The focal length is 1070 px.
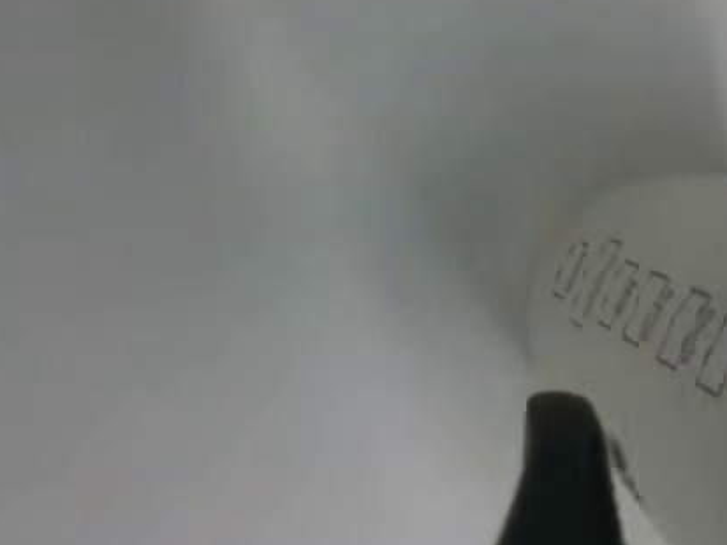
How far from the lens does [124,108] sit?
0.218 m

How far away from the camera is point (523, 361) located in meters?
0.253

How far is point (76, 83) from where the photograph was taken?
0.705 feet

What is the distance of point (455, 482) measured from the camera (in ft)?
0.834

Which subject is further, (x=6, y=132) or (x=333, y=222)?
(x=333, y=222)

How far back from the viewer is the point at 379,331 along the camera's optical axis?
24.2cm

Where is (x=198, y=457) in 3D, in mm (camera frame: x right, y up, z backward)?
(-35, -40, -237)

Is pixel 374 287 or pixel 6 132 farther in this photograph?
pixel 374 287

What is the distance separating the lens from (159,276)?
227mm

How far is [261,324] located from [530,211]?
66mm

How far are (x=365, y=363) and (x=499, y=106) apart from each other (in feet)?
0.213

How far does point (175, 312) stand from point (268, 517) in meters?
0.052

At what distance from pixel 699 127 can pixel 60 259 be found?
14.7 cm

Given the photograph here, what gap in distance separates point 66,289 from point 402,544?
0.097 metres

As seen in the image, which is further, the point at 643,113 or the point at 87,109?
the point at 643,113

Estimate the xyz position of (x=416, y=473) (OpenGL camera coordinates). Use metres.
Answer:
(0.012, -0.047, -0.251)

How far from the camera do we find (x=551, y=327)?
0.216 metres

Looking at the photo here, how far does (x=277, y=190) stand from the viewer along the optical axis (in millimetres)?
229

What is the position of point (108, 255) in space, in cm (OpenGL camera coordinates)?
(-5.2, 0.4, -22.3)

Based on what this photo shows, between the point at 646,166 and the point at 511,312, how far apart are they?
0.047m

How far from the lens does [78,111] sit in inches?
8.51
